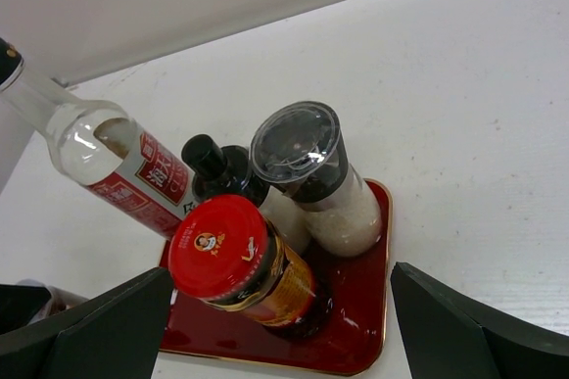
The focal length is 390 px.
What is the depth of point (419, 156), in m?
0.354
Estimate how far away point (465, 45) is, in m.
0.390
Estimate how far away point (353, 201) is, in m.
0.279
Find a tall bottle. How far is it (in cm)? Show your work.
Position in the image: (99, 147)
Edges: (55, 165), (96, 100)
Apparent span = sqrt((96 - 55)^2 + (165 - 100)^2) = 77 px
Physical span ≈ 5.4 cm
Depth = focal length * physical span / apparent span = 390 * 5.4 / 77 = 27.4 cm
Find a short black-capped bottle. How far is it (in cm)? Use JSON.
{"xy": [223, 168], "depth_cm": 26.9}
